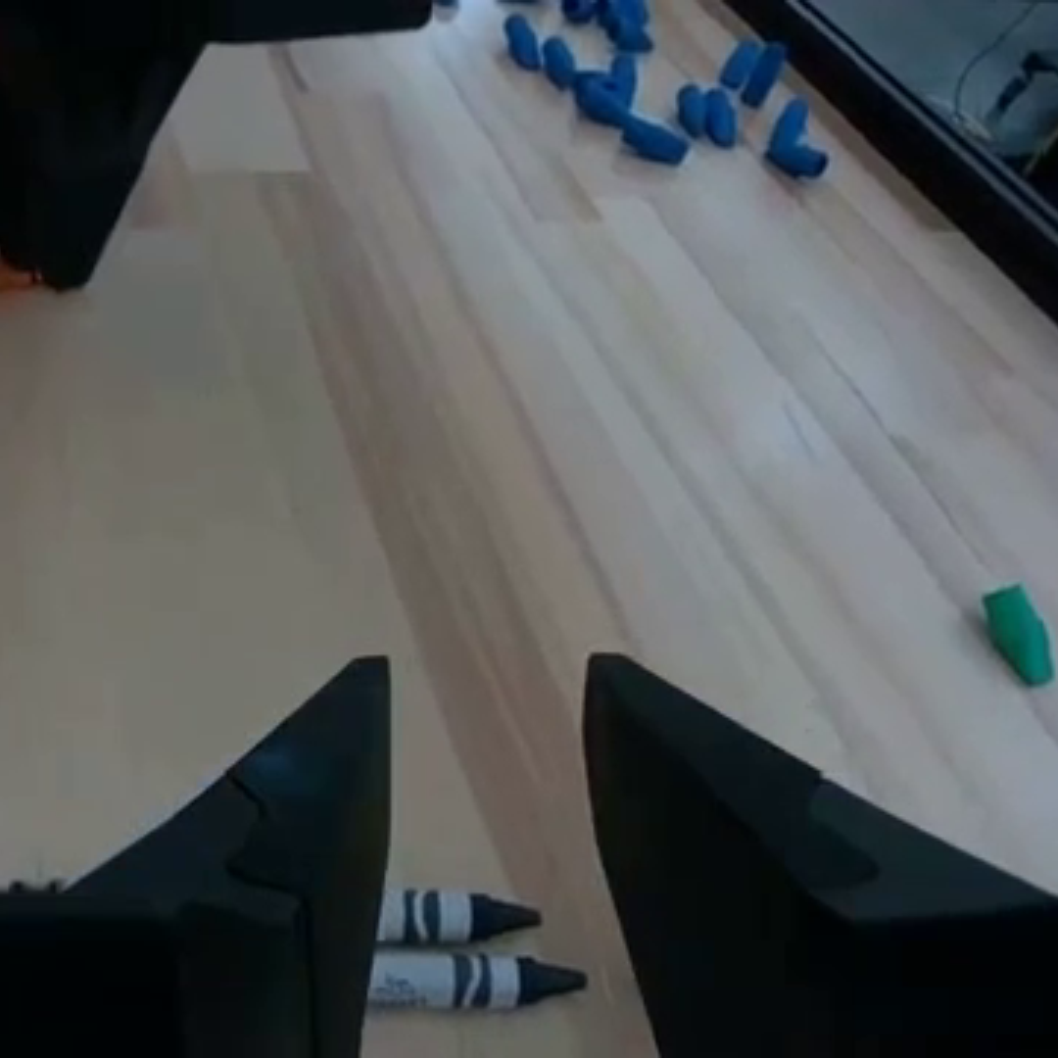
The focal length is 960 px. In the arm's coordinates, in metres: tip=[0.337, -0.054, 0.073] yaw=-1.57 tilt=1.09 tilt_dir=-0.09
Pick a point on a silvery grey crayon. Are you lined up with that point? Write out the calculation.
Silvery grey crayon: at (427, 915)
Where the gripper would land if lowered straight down: (374, 933)
Offset right in the image ≈ 0.008 m
Offset up in the image ≈ 0.002 m
Image right, in the arm's axes = (cos(yaw), sin(yaw)) = (cos(-1.57), sin(-1.57)) = (0.001, -1.000)
Image up, in the arm's axes = (-sin(yaw), cos(yaw)) = (1.000, 0.001)
Move = offset right × image right + offset up × image up = 0.008 × (0.001, -1.000) + 0.002 × (1.000, 0.001) = (0.002, -0.008) m
Goal = tip + move = (0.337, -0.054) + (0.002, -0.008) = (0.339, -0.062) m
Length of the move = √(0.002² + (-0.008)²) = 0.008 m
Lined up (within 0.02 m)? 0.008 < 0.02, so yes
